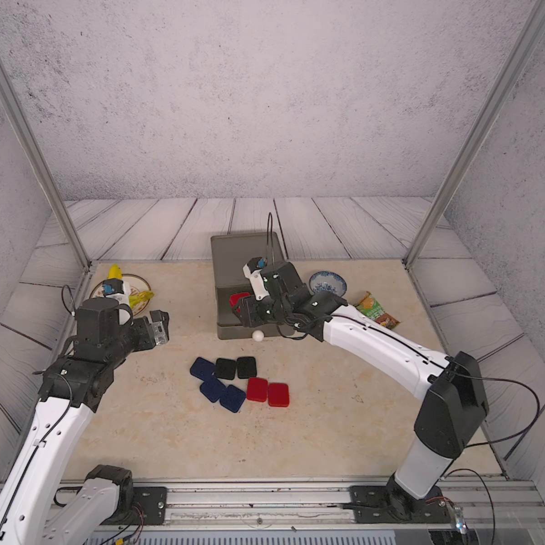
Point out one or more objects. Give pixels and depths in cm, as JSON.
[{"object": "aluminium mounting rail", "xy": [481, 506], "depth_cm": 75.8}]
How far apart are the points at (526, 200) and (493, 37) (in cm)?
37.3
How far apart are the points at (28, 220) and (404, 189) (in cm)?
110.4
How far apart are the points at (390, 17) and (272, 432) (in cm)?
97.8
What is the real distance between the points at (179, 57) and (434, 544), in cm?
118.9
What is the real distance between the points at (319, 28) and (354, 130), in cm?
26.2
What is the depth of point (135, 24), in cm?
74.7
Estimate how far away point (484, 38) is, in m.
0.769
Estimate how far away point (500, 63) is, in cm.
80.4
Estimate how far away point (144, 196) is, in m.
1.078
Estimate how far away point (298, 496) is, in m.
0.762
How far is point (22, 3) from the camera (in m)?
0.718
